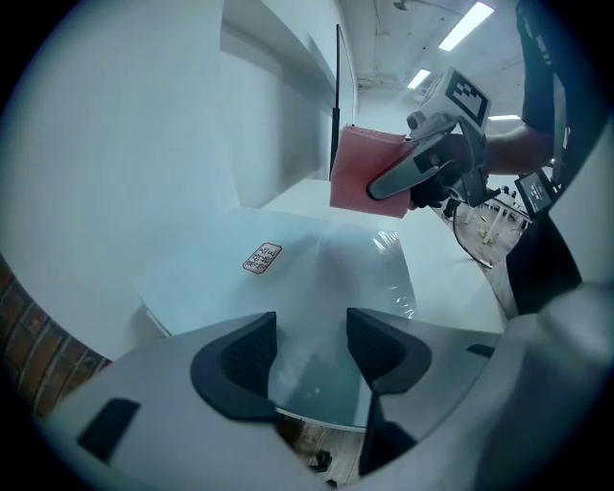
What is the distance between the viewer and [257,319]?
0.252 ft

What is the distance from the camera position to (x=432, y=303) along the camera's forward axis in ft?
0.525

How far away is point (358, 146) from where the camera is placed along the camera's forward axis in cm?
11.8

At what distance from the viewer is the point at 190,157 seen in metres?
0.190

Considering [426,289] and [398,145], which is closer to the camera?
[398,145]

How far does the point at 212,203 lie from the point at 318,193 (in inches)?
16.06

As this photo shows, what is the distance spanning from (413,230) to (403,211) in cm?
23.8

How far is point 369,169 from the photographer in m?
0.137

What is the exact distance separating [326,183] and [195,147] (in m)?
0.586

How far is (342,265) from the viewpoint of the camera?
0.454ft

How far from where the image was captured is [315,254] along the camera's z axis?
0.147 metres

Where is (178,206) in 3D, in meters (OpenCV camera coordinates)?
(-0.223, -0.062, 0.197)

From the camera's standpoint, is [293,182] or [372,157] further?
[293,182]

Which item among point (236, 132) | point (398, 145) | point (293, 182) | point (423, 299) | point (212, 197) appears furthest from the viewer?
point (293, 182)

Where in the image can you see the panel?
(318, 278)

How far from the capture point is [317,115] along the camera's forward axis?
3.387 ft

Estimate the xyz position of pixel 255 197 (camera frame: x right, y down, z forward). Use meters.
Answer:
(-0.261, -0.226, 0.676)

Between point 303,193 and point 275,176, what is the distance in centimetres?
31.4
